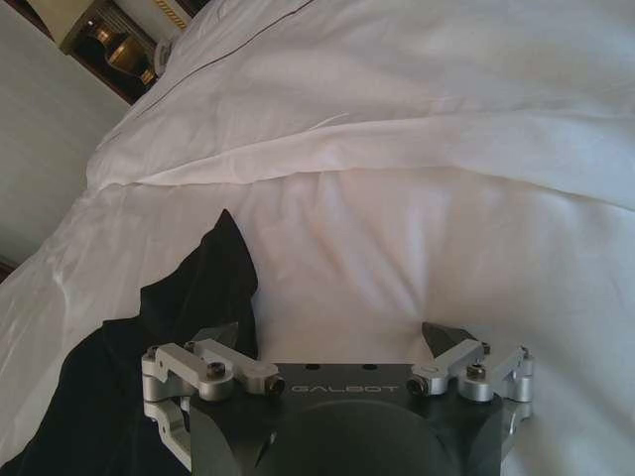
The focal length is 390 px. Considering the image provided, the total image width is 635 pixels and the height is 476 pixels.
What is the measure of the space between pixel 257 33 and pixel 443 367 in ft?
1.578

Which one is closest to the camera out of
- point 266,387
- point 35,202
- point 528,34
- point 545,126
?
point 266,387

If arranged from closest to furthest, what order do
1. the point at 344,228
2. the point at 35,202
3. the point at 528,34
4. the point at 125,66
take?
the point at 528,34 → the point at 344,228 → the point at 125,66 → the point at 35,202

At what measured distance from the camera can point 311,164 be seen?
28.6cm

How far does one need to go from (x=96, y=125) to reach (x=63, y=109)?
0.249 m

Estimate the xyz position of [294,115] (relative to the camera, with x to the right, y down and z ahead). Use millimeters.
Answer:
(-15, -98, 304)

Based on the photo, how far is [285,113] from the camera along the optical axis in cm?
31.6

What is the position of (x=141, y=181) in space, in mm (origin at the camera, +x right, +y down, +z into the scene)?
(-308, -106, 691)

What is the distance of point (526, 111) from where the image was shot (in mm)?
180

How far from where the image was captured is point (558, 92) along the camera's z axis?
0.175m

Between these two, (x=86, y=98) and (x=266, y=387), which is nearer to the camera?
(x=266, y=387)

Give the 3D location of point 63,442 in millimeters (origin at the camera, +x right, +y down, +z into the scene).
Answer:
(-212, 171, 326)

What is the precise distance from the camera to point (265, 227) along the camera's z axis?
0.321 meters

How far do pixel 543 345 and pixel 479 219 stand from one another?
0.218 feet

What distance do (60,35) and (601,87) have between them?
8.041 feet

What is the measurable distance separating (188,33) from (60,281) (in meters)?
1.202

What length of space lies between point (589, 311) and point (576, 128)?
7.8 centimetres

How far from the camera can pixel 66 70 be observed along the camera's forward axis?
300.5 cm

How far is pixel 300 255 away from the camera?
10.85 inches

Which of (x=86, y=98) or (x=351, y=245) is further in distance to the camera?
(x=86, y=98)

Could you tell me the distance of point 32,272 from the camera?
108.4cm

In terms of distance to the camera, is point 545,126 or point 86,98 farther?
point 86,98

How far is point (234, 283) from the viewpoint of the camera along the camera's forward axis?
303 millimetres
